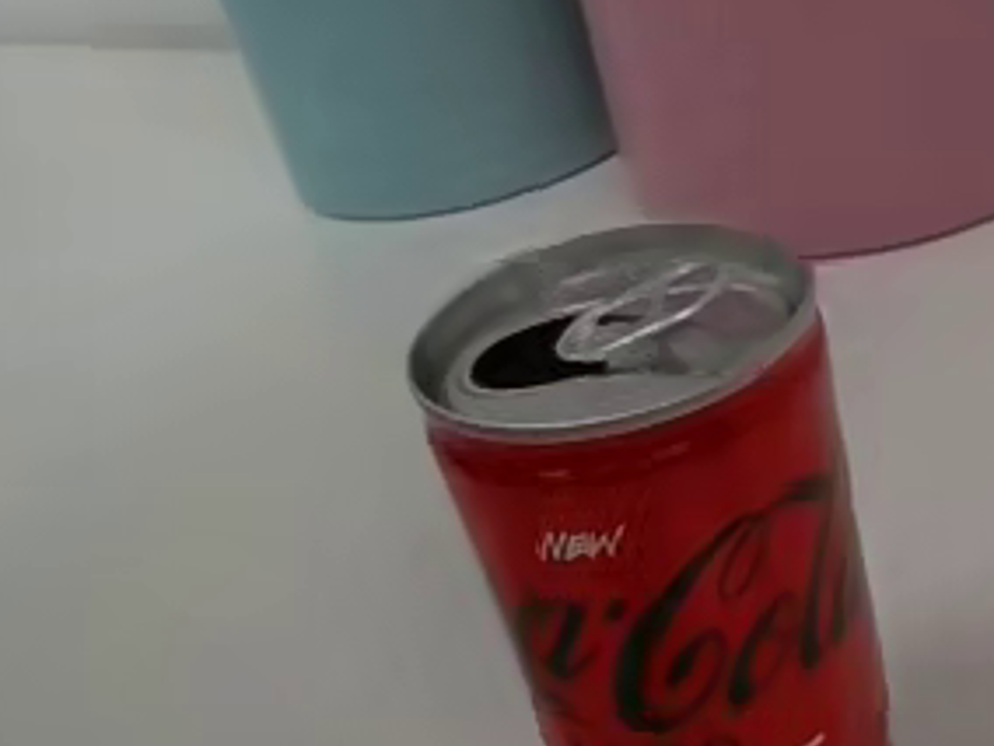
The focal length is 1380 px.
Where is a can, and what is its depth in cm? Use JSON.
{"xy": [656, 492], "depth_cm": 15.8}
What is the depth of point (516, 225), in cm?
46.7
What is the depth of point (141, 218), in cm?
54.9
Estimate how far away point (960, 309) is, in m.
0.359
